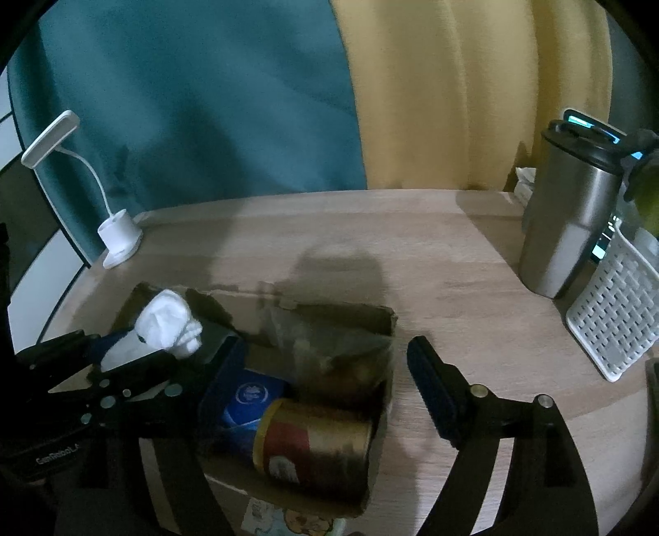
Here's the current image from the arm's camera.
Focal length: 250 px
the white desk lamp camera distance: 39 centimeters
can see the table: Yes
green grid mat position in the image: Green grid mat not visible
